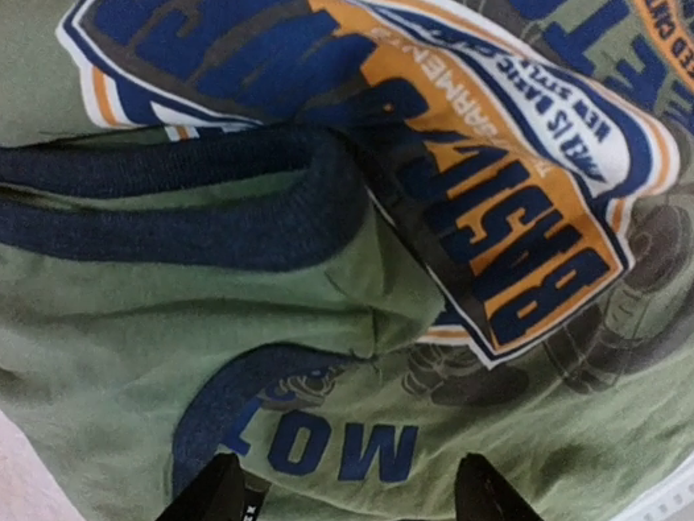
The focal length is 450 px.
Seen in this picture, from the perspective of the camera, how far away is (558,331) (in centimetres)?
14.3

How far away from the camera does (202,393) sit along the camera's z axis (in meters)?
0.136

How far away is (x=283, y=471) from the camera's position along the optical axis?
159 millimetres

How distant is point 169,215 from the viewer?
0.108 m

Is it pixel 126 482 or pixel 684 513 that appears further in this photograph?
pixel 684 513

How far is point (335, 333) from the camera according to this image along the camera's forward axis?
11.7 centimetres

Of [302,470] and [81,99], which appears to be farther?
[302,470]

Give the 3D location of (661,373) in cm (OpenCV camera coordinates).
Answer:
(13.3, 4.9, 15.4)

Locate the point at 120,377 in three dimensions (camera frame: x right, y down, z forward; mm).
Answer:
(-71, 37, 126)

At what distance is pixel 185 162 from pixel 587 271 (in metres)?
0.127

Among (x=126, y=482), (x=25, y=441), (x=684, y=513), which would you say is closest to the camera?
(x=126, y=482)

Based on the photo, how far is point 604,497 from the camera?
0.175 metres

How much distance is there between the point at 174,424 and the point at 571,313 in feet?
0.472

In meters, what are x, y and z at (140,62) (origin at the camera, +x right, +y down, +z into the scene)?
(-0.045, -0.042, 0.083)

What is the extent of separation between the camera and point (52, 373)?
0.127 meters

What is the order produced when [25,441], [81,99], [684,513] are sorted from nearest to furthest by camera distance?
1. [81,99]
2. [25,441]
3. [684,513]

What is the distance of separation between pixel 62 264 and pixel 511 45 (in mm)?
144

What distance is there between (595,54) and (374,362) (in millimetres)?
119

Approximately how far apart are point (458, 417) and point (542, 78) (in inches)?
4.79

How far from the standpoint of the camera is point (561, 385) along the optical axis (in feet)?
0.500

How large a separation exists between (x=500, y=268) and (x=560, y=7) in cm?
8.0

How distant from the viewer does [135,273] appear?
0.389ft

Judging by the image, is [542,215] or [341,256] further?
[542,215]
